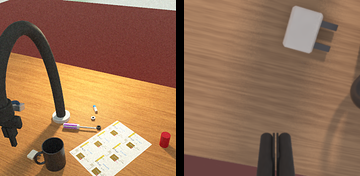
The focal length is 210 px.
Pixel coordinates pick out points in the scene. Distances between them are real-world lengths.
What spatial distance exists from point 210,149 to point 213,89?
8.4cm

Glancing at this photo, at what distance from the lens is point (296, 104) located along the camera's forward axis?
25.2 centimetres

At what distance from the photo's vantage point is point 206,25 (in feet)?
0.73

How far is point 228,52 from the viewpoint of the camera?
231mm

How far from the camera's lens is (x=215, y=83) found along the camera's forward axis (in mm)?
244

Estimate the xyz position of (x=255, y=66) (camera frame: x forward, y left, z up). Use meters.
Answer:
(0.236, 0.018, 0.024)

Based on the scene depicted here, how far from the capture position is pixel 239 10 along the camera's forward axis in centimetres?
21.6

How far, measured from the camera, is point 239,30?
223 millimetres

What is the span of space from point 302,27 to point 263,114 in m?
0.11

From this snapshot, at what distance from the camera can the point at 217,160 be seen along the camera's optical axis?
1106 mm

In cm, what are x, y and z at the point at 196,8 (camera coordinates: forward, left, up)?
(21.5, 7.6, 8.0)

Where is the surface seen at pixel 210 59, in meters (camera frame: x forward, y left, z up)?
(0.234, 0.068, 0.031)

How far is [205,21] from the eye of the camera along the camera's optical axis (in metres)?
0.22

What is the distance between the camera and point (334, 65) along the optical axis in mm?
235
